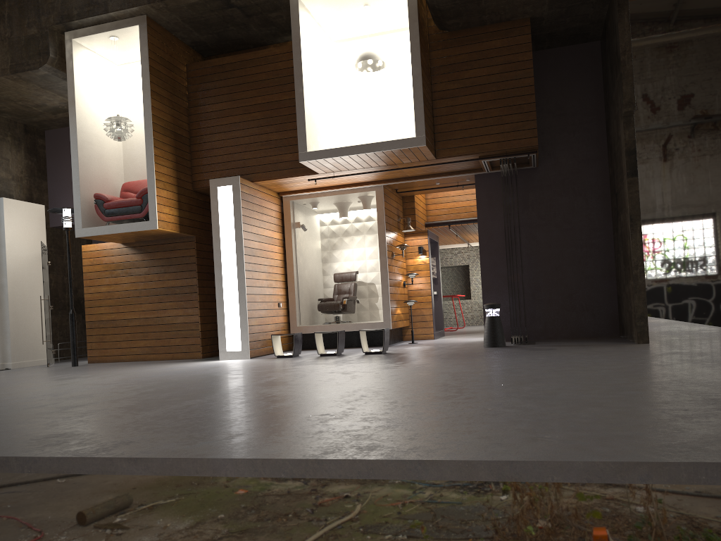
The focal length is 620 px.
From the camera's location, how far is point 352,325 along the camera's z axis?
11.8 m

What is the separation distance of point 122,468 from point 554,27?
9.68 metres

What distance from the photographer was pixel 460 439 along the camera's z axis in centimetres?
317

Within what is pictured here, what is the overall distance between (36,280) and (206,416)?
9537mm

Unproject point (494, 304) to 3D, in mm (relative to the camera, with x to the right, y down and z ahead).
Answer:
(2099, 46, 9761)

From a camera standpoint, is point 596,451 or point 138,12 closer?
point 596,451

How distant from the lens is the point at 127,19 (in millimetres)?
10307

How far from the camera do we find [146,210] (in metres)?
10.4

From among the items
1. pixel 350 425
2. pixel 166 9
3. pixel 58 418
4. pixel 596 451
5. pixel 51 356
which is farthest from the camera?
pixel 51 356

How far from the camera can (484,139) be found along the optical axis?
9855 mm

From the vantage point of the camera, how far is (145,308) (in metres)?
11.6

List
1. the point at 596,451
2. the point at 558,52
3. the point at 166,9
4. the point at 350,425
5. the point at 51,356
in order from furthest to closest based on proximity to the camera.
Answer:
the point at 51,356, the point at 558,52, the point at 166,9, the point at 350,425, the point at 596,451

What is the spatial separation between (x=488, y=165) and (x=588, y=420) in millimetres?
7626

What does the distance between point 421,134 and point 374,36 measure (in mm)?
3069

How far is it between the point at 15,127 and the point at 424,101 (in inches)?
351

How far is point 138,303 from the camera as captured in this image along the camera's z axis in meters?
11.6

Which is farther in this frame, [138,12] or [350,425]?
[138,12]

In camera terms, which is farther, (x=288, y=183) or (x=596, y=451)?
(x=288, y=183)

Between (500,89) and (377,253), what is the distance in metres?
4.64

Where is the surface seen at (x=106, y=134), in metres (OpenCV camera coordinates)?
(-4.31, -2.83, 10.59)

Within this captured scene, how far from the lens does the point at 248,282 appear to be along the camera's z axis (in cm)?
1059

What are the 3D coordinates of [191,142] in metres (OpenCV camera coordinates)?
(-3.05, -2.88, 11.29)

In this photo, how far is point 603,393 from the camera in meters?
4.43
